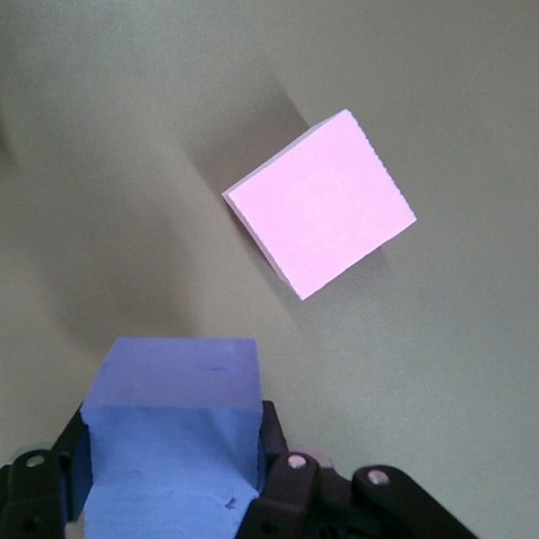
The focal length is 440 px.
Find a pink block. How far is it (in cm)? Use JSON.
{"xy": [320, 202], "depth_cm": 19.3}
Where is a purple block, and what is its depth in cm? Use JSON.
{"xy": [172, 432], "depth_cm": 13.5}
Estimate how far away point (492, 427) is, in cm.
27.6
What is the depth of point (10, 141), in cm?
24.6
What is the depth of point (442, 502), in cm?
28.6
